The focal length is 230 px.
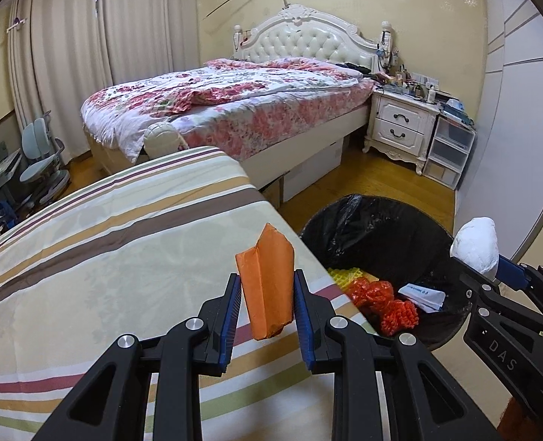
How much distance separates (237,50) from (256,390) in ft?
10.445

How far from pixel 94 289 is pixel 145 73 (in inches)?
117.34

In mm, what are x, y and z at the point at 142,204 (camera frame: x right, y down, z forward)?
(-158, -20, 250)

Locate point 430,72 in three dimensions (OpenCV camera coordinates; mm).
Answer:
(1371, -1265, 1298)

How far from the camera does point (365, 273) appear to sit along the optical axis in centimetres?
38.0

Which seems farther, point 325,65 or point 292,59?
point 292,59

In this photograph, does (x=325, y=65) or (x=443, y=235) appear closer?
(x=443, y=235)

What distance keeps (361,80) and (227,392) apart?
1.844m

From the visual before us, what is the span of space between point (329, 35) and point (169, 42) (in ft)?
6.429

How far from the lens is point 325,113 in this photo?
1074 millimetres

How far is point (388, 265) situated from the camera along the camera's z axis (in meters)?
0.372

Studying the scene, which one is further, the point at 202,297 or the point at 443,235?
the point at 443,235

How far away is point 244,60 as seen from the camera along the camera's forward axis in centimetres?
226.8

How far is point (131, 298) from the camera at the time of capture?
0.157 metres

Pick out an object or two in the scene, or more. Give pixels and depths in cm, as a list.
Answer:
- folded orange paper (267, 282): 10.6 cm
- white printed slip (422, 295): 29.2 cm
- bin (382, 233): 36.9 cm

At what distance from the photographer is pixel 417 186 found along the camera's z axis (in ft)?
4.643

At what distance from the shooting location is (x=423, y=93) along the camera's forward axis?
138.3 cm

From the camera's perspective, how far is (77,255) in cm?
18.7
